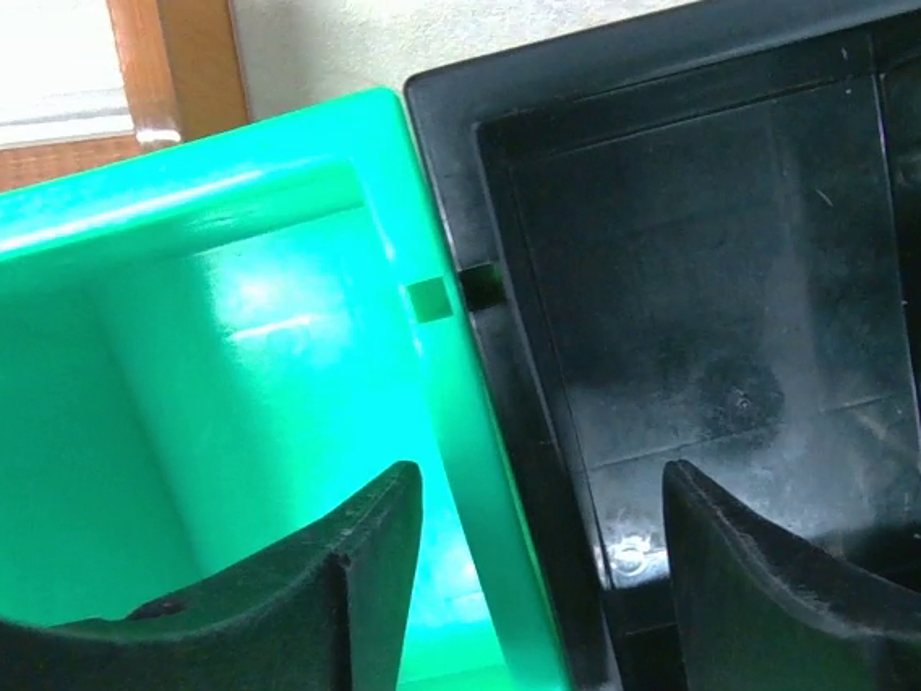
to line up with the gripper, the green bin @ (159, 341) should go in the frame to the right.
Direction to move the gripper sideways, away from the black bin @ (805, 206): left.
